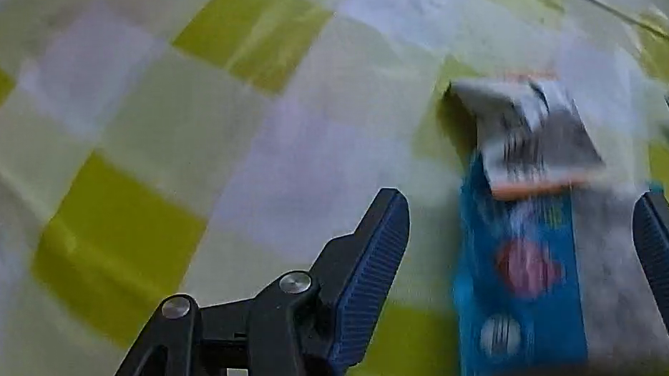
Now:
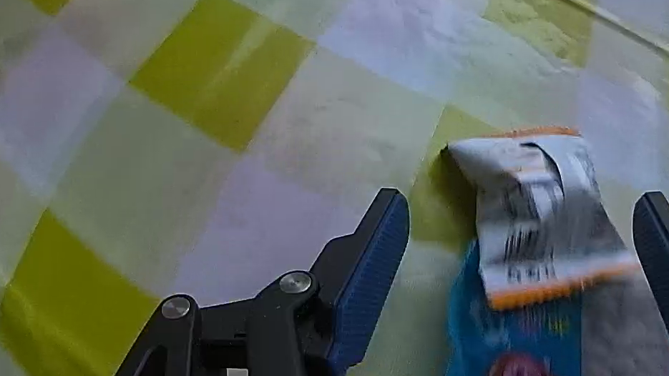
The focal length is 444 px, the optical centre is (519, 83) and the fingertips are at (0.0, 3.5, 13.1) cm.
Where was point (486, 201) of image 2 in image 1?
[485, 124]
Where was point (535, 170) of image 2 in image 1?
[524, 94]
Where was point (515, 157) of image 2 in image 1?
[507, 87]
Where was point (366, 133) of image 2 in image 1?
[381, 78]
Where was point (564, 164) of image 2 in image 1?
[548, 93]
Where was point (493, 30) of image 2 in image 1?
[481, 1]
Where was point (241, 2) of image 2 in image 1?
out of view
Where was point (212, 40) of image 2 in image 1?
[243, 10]
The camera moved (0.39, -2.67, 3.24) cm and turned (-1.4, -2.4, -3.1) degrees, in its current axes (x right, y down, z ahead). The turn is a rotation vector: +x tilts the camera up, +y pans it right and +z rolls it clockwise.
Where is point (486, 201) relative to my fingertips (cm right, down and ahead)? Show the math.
Match in image 1: (485, 124)
Lens distortion: small
Without the rotation = (485, 124) rotated by (1.4, 2.4, 3.1) degrees = (502, 112)
Disparity in y = 112 - 201 = -89 px
Pixels from centre = 112 - 83 = 29 px
Depth = (focal length · move down - pixels from centre · move ahead) / disparity = (444 · (-2.67) - 29 · 3.24) / (-89) = (-1185.48 - 93.96) / (-89) = -1279.44 / (-89) = 14.4 cm
Right of the camera = (x - centre x) · depth / focal length = (486 - 519) · 14.4 / 444 = -1.1 cm
Down from the camera = (y - centre y) · depth / focal length = (201 - 83) · 14.4 / 444 = 3.8 cm
Offset = (right, down, depth) - fingertips = (-1.1, 3.8, 14.4) - (0.0, 3.5, 13.1) = (-1.1, 0.3, 1.3) cm
Would closing now pinch that exact spot? maybe
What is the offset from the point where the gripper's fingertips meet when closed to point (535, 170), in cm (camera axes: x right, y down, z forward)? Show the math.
Match in image 1: (524, 94)
Lens distortion: small
Without the rotation = (524, 94) rotated by (1.4, 2.4, 3.1) degrees = (542, 84)
Disparity in y = 84 - 170 = -86 px
Pixels from centre = 84 - 83 = 1 px
Depth = (focal length · move down - pixels from centre · move ahead) / disparity = (444 · (-2.67) - 1 · 3.24) / (-86) = (-1185.48 - 3.24) / (-86) = -1188.72 / (-86) = 13.8 cm
Right of the camera = (x - centre x) · depth / focal length = (535 - 519) · 13.8 / 444 = 0.5 cm
Down from the camera = (y - centre y) · depth / focal length = (170 - 83) · 13.8 / 444 = 2.7 cm
Offset = (right, down, depth) - fingertips = (0.5, 2.7, 13.8) - (0.0, 3.5, 13.1) = (0.5, -0.8, 0.7) cm
Would closing now pinch that exact spot? maybe
